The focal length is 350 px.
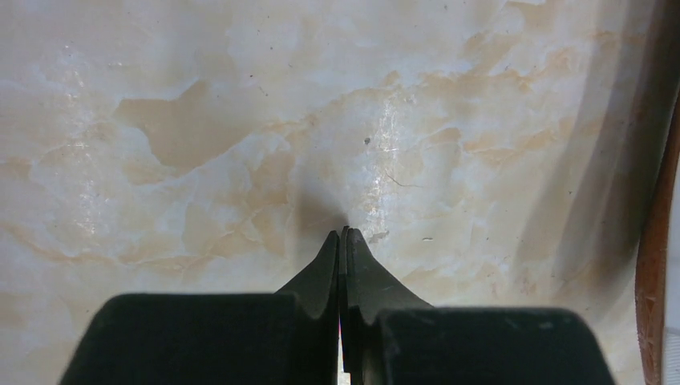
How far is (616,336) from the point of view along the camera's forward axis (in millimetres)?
235

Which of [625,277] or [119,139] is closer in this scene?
[119,139]

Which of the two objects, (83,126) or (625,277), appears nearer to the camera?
(83,126)

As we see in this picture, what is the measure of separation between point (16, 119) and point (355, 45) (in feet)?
0.375

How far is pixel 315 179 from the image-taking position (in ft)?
0.464

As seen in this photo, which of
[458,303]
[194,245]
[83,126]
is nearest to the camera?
[83,126]

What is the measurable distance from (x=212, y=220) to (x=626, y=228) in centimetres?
22.8

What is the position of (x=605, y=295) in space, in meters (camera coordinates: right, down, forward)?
(0.164, 0.065, 0.217)

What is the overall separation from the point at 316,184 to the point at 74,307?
0.344 ft

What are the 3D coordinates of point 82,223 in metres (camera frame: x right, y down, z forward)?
(-0.095, 0.011, 0.124)

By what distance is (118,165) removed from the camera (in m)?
0.121

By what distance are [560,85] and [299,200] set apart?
5.11 inches

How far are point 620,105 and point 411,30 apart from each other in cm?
11.9

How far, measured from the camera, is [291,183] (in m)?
0.139

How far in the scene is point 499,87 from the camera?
0.492ft

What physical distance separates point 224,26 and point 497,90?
4.43 inches

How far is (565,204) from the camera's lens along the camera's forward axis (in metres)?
0.182

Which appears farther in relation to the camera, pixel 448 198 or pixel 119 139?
pixel 448 198

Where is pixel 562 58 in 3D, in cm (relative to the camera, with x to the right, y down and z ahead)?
(9.7, -6.0, 15.3)

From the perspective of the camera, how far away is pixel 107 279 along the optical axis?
13.2 centimetres

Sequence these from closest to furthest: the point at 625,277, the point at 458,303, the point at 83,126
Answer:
the point at 83,126 → the point at 458,303 → the point at 625,277

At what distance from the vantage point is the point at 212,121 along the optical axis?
124 mm

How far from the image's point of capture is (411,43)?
0.134 metres
